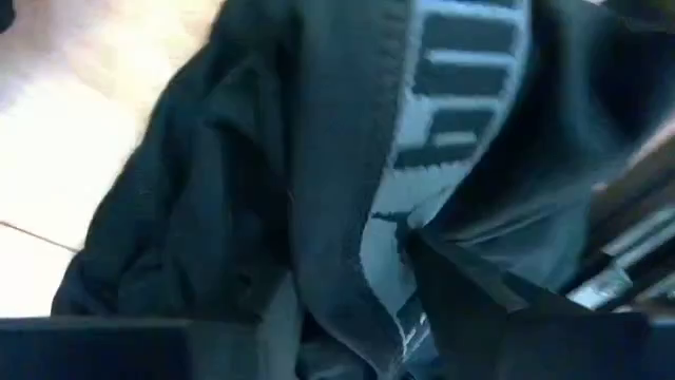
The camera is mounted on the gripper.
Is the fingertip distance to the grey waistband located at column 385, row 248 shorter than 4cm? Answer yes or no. yes
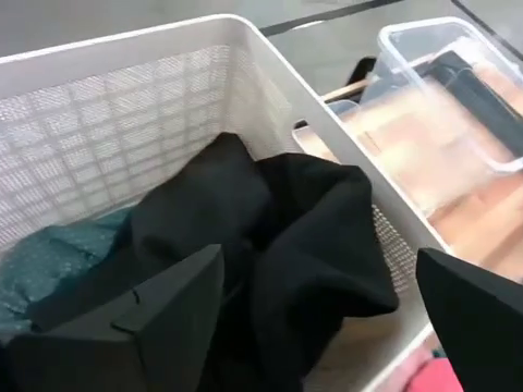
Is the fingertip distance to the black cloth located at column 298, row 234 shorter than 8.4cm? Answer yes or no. no
